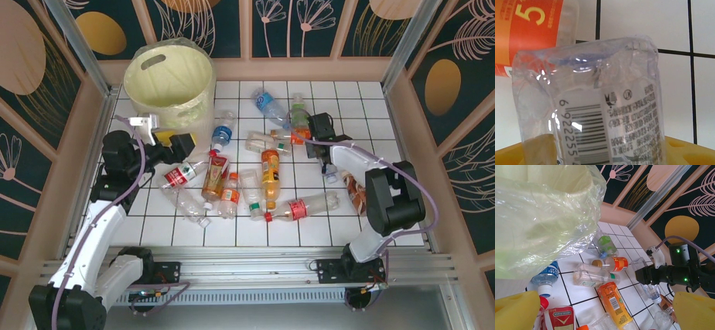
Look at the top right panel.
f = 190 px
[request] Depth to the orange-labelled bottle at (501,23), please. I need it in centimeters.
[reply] Approximately 9 centimeters.
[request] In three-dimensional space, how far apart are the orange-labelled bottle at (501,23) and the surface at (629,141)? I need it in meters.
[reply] I'd say 0.08 meters.
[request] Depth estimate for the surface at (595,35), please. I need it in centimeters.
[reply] Looks like 17 centimeters.
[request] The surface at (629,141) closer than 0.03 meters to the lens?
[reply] Nope.
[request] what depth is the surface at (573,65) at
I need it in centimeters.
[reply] 7 centimeters or so.
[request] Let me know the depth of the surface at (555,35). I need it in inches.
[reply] The surface at (555,35) sits about 4 inches away.
